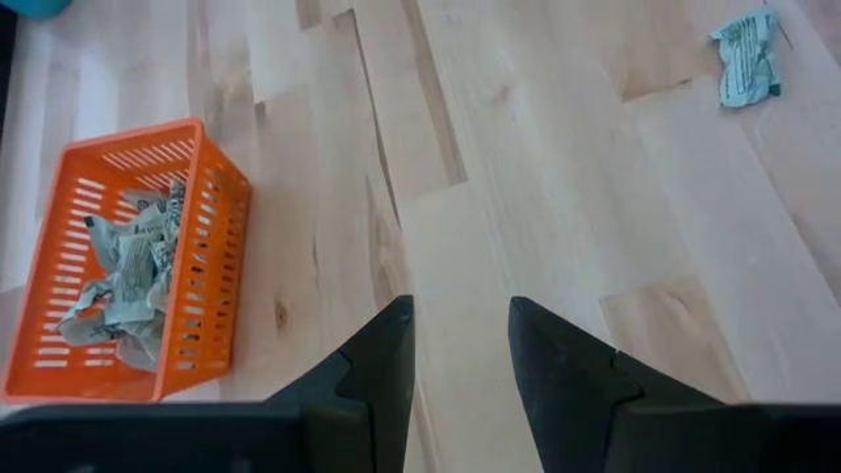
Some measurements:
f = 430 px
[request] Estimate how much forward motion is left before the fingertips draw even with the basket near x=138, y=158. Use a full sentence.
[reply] The along-axis distance from the fingertips to the basket near x=138, y=158 works out to 17.0 cm.
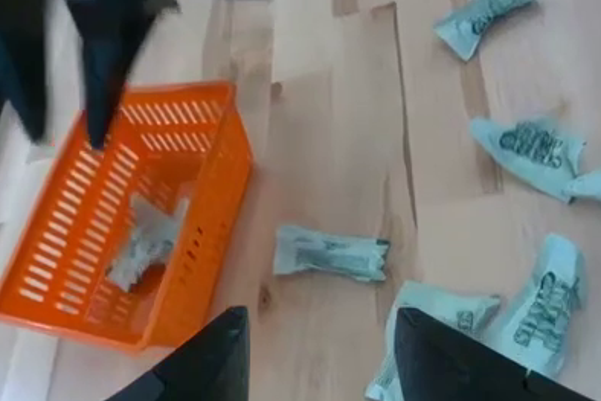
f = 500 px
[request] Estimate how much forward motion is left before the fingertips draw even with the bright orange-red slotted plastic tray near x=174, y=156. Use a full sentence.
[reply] The along-axis distance from the fingertips to the bright orange-red slotted plastic tray near x=174, y=156 works out to 23.7 cm.
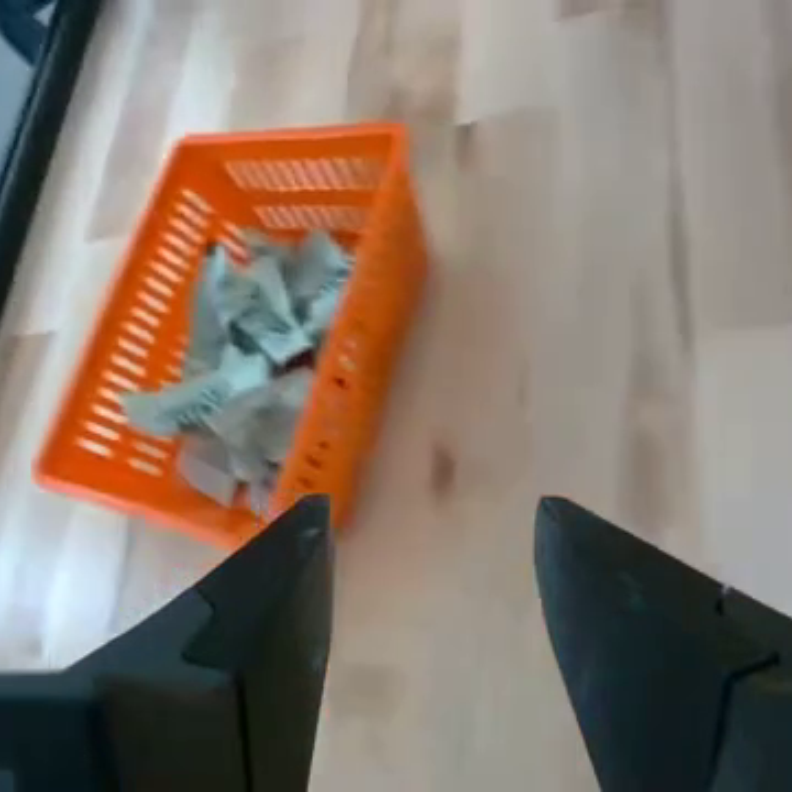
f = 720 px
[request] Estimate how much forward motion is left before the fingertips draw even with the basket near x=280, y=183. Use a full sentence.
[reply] The along-axis distance from the fingertips to the basket near x=280, y=183 works out to 20.8 cm.
